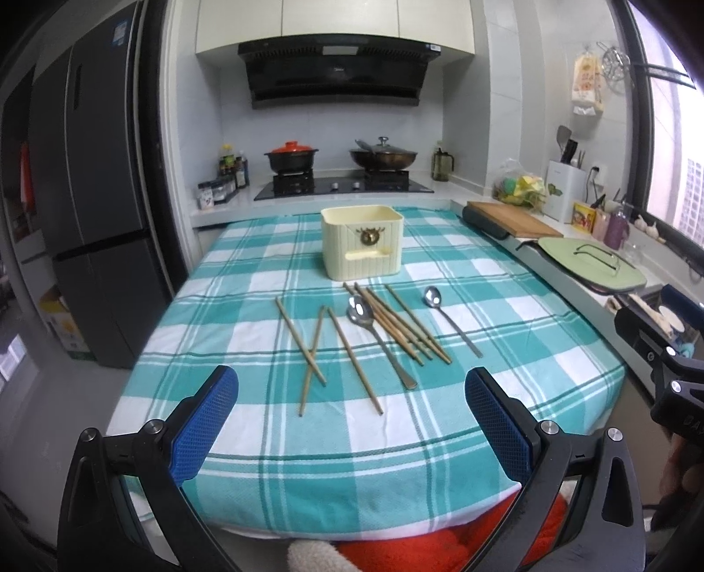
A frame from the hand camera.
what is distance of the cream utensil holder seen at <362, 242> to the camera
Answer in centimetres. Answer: 51.9 centimetres
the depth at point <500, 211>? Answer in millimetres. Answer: 770 millimetres
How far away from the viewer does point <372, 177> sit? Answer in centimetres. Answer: 114.1 centimetres
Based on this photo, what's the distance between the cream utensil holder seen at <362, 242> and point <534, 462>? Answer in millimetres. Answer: 488 millimetres
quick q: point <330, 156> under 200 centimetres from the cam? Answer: yep
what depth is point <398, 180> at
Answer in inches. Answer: 44.9 inches
